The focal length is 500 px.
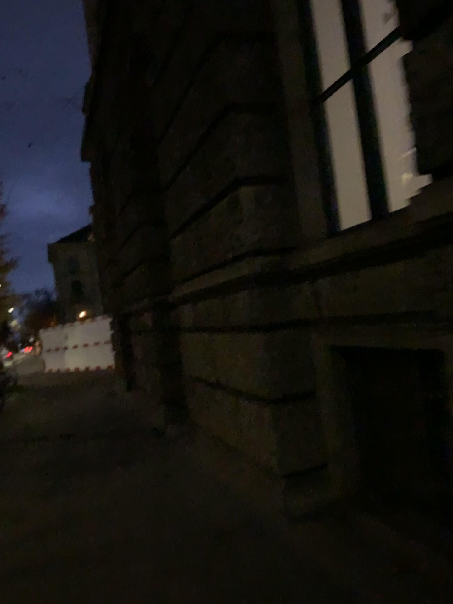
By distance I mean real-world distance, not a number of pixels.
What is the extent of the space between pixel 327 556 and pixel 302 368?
117 centimetres

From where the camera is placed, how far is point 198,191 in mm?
4301

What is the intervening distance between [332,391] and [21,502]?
3.01m

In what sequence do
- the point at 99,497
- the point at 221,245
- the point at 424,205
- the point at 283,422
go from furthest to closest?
the point at 99,497 > the point at 221,245 > the point at 283,422 > the point at 424,205

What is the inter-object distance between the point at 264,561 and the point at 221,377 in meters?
1.64

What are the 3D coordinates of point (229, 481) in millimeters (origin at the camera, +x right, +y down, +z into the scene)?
(29, 1569, 4258)

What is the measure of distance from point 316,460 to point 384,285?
150 cm

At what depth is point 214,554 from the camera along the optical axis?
9.95ft

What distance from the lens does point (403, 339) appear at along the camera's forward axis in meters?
2.66

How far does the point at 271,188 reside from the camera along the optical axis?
3521 mm

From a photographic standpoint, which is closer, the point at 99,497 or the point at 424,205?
the point at 424,205

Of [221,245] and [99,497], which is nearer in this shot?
[221,245]

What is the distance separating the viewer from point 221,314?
4.02 m

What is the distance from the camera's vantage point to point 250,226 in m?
3.54

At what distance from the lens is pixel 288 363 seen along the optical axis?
343 centimetres

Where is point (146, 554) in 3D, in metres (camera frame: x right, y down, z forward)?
(-0.50, 1.64, 3.19)

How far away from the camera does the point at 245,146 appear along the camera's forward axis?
3459 mm

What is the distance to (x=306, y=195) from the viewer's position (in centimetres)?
356

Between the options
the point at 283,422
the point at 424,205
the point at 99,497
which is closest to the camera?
the point at 424,205

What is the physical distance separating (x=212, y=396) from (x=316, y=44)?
300 centimetres

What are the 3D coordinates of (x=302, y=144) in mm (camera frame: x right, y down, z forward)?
(542, -1073, 3574)

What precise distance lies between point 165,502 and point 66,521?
2.55 feet
